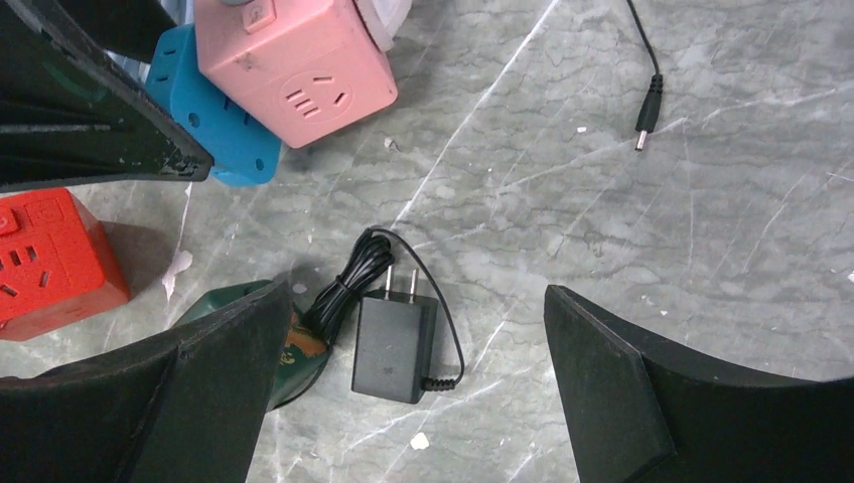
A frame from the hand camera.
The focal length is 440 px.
To spot the pink cube socket near the end of an edge-to-edge sweep of the photo, should the sweep begin at the right or left edge?
Right.
Of the two sideways gaps around the pink cube socket, is the gap to the left border the larger one?
No.
